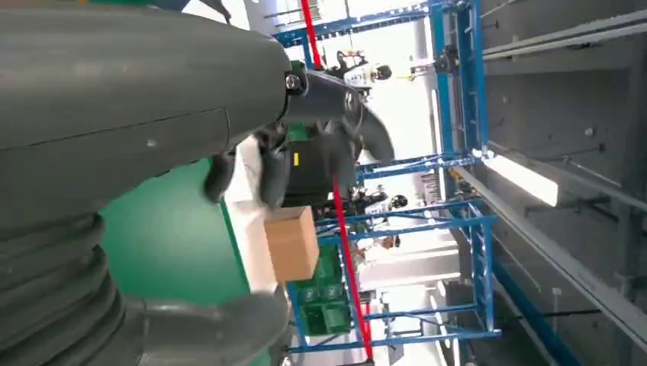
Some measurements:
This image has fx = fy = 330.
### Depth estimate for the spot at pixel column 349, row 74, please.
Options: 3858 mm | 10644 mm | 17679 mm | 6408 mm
3858 mm

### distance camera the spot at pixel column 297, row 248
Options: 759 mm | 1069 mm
1069 mm

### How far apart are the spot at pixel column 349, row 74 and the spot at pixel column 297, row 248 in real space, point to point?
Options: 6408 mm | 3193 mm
3193 mm

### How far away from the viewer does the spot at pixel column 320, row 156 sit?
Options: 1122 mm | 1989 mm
1122 mm

